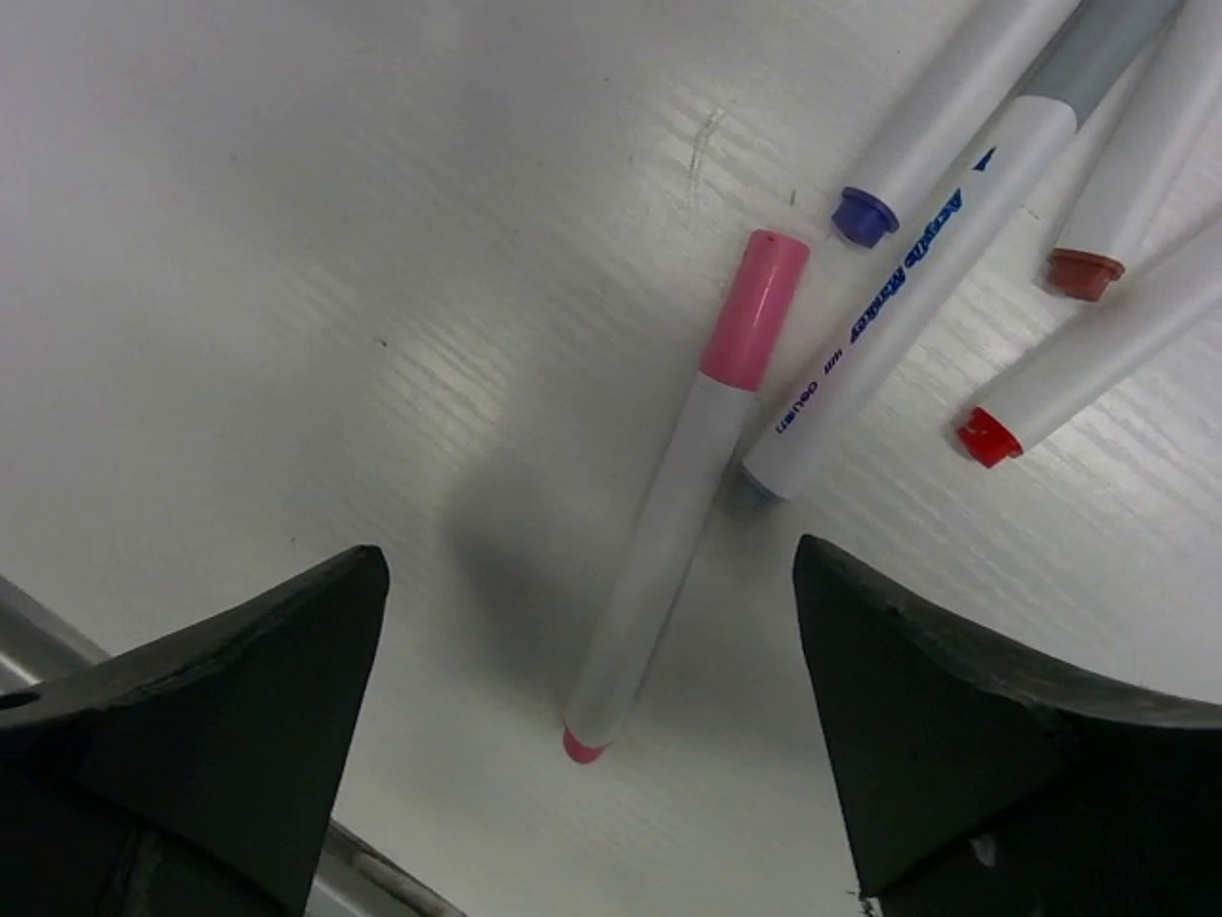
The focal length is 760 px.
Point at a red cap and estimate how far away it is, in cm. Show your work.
Pixel: (990, 444)
Opposite edges: (965, 422), (1006, 457)
Size in the image = √((1006 - 965)² + (457 - 422)²) = 54 px
Actual size ≈ 1.0 cm
Distance = focal length · actual size / size in the image = 760 · 1.0 / 54 = 14.1 cm
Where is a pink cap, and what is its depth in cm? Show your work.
Pixel: (753, 314)
Opposite edges: (726, 382), (785, 235)
Size in the image = √((785 - 726)² + (382 - 235)²) = 158 px
Actual size ≈ 3.1 cm
Distance = focal length · actual size / size in the image = 760 · 3.1 / 158 = 14.9 cm
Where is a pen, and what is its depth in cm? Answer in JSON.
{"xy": [1096, 46], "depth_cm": 13.3}
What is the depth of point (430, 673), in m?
0.181
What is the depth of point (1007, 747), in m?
0.070
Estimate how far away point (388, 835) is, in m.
0.192
